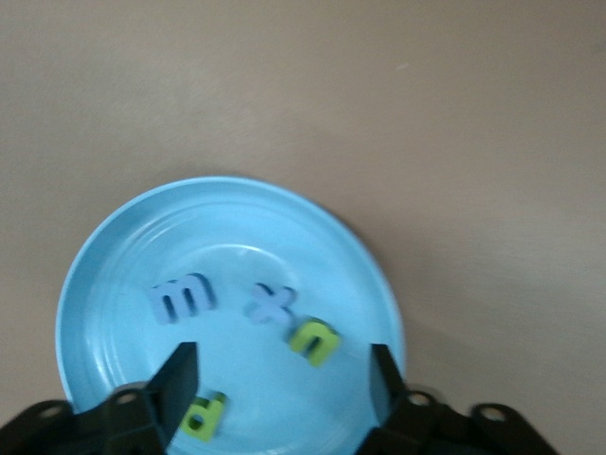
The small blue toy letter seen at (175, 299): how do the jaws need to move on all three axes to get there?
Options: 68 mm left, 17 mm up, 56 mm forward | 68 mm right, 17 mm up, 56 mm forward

68 mm left, 17 mm up, 56 mm forward

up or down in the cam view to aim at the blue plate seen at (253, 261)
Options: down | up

up

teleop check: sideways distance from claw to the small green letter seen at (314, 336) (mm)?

16 mm right

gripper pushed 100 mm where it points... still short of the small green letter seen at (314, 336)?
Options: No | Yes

No

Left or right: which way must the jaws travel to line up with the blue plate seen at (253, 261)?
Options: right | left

left

